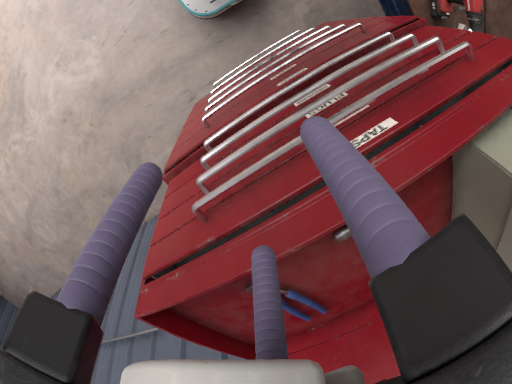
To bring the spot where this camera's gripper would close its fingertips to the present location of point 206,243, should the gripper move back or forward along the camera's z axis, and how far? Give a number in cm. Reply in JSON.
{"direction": "forward", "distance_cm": 23.0}

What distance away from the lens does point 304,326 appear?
0.561 metres

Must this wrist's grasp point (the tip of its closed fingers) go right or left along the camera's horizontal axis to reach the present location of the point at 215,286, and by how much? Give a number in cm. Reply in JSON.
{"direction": "left", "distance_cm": 4.8}

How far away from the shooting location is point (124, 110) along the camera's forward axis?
146.9cm

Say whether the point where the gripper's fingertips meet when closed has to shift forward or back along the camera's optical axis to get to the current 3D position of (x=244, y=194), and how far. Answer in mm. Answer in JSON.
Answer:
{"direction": "forward", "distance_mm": 259}

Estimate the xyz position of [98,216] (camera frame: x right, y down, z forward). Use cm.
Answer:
(-153.5, 23.9, 197.2)

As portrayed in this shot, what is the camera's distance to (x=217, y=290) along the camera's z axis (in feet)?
1.333

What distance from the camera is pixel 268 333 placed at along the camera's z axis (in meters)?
0.108

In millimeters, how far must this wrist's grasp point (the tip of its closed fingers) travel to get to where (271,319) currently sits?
77

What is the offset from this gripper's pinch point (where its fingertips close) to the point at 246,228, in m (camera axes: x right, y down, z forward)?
(-0.010, 0.073, 0.320)

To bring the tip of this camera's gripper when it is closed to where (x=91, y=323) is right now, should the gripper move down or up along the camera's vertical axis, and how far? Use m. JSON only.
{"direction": "down", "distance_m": 0.039}

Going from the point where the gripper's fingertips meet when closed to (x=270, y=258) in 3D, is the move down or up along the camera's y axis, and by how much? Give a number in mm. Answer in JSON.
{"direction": "down", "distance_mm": 46}

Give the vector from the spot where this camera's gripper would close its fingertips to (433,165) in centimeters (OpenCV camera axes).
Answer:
(22.2, -3.0, 9.1)

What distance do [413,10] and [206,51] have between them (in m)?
1.210

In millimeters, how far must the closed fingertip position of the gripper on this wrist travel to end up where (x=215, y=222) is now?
264

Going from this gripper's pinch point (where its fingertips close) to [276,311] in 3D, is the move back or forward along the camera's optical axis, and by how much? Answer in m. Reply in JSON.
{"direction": "back", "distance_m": 0.021}

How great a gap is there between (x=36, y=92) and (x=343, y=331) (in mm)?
2399

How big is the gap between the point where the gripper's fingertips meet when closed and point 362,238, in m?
0.096

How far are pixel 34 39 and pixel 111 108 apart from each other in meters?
0.957

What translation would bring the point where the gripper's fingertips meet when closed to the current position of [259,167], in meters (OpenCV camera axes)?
(0.014, -0.035, 0.218)
